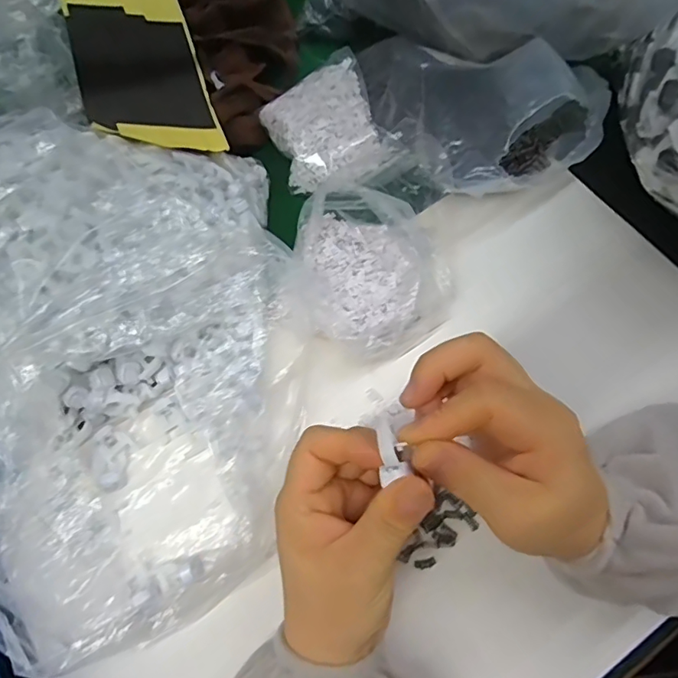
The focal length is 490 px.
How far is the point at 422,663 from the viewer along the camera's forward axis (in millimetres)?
287

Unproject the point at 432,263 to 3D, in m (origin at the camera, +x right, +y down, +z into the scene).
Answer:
(0.068, -0.055, 0.356)

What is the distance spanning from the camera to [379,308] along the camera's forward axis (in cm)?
35.2

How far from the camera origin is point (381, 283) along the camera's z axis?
0.355 meters

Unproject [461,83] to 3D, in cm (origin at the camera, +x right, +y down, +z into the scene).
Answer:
(8.6, -17.9, 34.4)

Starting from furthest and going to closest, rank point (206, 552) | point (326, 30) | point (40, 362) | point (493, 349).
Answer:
point (326, 30) > point (206, 552) > point (40, 362) > point (493, 349)

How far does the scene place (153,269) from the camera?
312mm

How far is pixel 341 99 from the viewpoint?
400 mm

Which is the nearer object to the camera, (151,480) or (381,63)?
(151,480)

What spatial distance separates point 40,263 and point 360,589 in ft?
0.954

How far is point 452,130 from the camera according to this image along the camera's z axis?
0.341 metres

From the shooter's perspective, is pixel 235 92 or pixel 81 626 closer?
pixel 81 626

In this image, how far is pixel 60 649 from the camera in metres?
0.267

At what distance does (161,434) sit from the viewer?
1.132 feet

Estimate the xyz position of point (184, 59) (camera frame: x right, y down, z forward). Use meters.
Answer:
(-0.133, -0.241, 0.423)

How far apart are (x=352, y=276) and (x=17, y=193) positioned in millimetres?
235

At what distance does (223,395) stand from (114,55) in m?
0.310

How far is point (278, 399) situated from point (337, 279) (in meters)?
0.100

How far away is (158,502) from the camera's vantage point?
1.088 ft

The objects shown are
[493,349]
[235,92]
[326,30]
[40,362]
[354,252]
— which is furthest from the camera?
[326,30]

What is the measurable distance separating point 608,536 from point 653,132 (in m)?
0.236

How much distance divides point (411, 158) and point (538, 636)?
323 millimetres

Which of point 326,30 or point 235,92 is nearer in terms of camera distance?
point 235,92
